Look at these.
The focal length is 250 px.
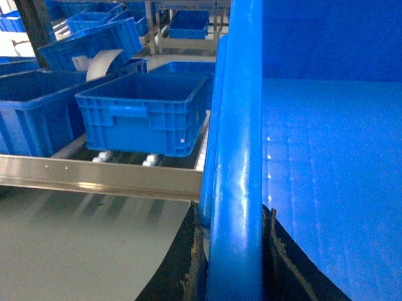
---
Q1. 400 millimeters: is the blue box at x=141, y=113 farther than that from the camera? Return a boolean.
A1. True

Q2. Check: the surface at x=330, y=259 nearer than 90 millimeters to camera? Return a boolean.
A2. False

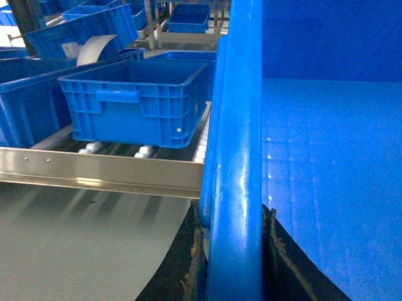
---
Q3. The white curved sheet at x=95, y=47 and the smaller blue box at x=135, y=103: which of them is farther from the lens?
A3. white curved sheet

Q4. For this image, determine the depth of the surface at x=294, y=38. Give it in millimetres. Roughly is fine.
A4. 250

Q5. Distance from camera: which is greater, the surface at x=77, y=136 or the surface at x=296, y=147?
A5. surface at x=77, y=136

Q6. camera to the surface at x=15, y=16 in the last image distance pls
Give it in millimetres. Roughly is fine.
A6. 1080

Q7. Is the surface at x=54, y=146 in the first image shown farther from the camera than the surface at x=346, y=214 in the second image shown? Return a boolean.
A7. True

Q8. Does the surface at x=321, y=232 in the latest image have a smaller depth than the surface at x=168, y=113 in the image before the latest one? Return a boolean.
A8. True

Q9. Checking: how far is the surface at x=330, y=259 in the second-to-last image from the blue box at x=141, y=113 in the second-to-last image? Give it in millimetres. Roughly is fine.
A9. 547

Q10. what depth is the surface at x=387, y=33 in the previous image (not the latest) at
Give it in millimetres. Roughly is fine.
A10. 225

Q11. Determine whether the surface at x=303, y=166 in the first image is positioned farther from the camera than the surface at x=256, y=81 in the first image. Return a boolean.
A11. True

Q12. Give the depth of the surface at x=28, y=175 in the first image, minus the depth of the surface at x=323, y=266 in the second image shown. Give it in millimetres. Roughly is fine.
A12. 460

